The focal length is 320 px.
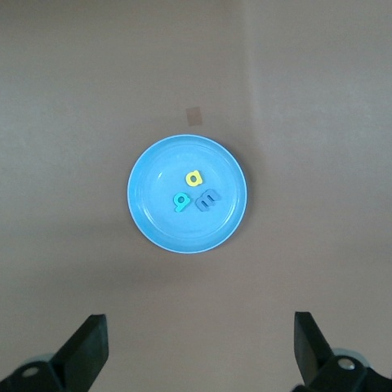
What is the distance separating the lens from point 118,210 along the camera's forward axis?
0.565 m

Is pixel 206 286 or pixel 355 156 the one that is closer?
pixel 355 156

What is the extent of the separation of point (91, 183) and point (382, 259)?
53.1 cm

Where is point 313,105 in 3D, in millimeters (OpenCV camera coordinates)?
(196, -151, 516)

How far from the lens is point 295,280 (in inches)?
21.70

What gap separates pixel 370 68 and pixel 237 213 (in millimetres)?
329

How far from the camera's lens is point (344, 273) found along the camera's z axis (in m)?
0.542

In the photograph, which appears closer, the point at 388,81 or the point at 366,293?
the point at 388,81

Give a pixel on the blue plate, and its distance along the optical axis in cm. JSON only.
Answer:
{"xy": [187, 193], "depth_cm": 54.5}

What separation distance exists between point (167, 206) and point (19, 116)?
294 millimetres

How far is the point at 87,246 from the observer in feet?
1.895

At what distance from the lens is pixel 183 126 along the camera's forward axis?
21.24 inches

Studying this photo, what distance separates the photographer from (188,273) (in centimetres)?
56.7

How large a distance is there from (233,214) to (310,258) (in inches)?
6.30

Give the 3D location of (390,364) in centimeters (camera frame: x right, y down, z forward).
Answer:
(36.2, 31.4, 55.2)

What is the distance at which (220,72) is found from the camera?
52.4cm

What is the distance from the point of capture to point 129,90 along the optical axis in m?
0.541
